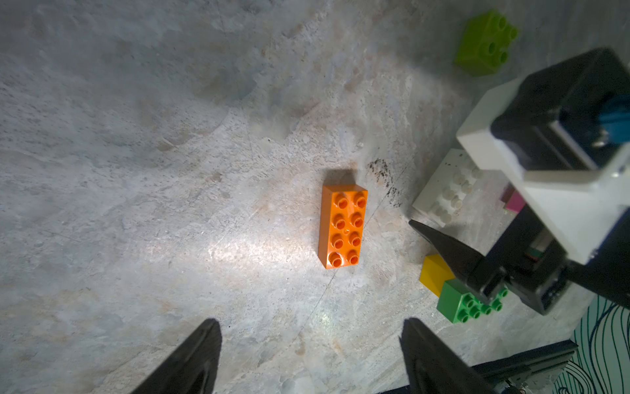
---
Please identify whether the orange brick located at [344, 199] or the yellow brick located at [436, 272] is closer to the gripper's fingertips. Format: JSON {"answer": "orange brick"}
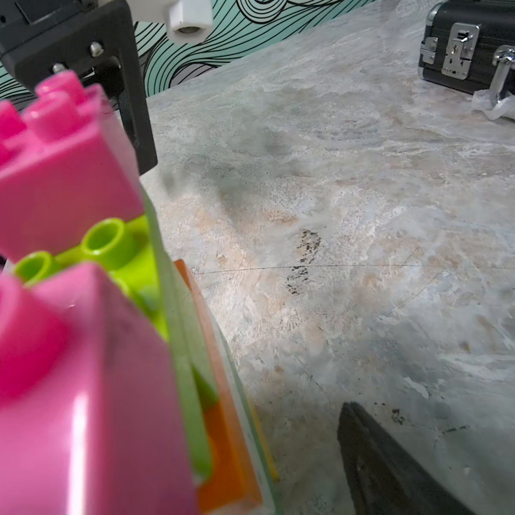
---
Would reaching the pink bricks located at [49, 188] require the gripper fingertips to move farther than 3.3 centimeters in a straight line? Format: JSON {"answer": true}
